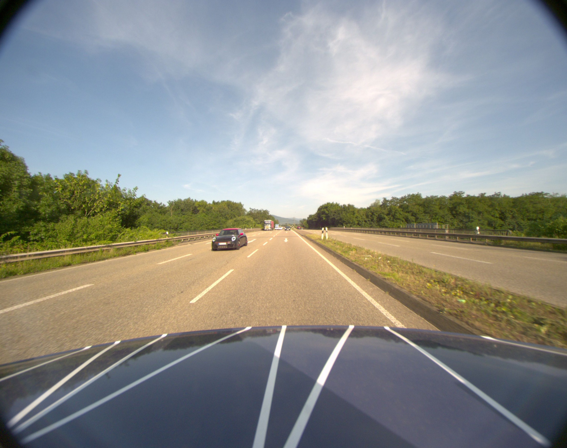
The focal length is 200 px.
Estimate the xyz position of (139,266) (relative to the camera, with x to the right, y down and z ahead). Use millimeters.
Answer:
(-6514, 1812, 8904)

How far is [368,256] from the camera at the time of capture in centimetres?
842

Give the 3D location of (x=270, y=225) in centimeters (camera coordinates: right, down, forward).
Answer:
(-510, -39, 7451)

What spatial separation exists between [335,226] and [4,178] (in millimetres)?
69822

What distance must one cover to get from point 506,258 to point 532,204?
307ft

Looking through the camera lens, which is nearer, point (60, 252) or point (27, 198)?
point (60, 252)

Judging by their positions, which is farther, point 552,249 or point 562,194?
point 562,194

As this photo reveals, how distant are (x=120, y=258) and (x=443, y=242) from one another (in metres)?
24.7

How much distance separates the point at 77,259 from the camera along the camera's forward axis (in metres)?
9.50

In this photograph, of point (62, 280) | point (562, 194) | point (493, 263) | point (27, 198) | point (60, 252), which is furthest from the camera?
point (562, 194)

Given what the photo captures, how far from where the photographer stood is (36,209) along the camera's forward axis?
985cm

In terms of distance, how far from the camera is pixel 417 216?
71.0 metres

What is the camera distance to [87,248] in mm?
10053

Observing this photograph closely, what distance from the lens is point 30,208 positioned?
9595mm

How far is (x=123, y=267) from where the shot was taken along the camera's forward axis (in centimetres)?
888

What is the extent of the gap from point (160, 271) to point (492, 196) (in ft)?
324

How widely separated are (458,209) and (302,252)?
8387 centimetres

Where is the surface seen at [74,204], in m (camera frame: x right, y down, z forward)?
(-15.84, -1.63, 15.00)

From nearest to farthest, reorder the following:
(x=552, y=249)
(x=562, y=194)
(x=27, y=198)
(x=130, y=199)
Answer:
(x=27, y=198) < (x=552, y=249) < (x=130, y=199) < (x=562, y=194)

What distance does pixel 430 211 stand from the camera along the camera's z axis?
71.1 meters

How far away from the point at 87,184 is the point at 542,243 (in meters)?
30.0

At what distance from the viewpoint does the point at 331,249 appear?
437 inches

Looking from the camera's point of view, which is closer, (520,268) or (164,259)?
(520,268)
